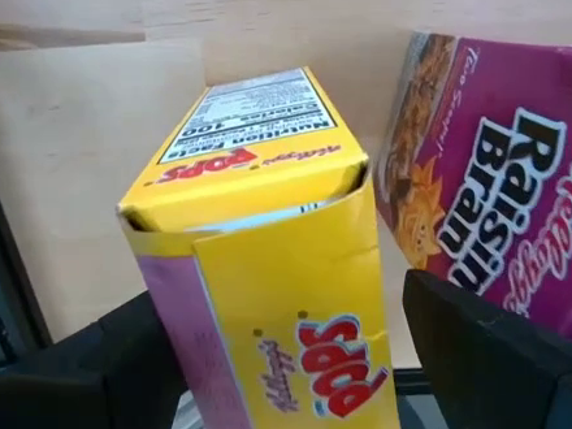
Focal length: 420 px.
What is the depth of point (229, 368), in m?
0.078
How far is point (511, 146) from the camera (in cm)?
9.8
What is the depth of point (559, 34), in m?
0.164
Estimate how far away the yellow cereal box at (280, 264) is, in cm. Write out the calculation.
Real size ≈ 4.0 cm
Edge pixels: (145, 281), (380, 253)
Size in the image = √((380 − 145)² + (281 − 253)²) = 237 px
Distance from the camera = focal length × real size / size in the image = 420 × 4.0 / 237 = 7.1 cm
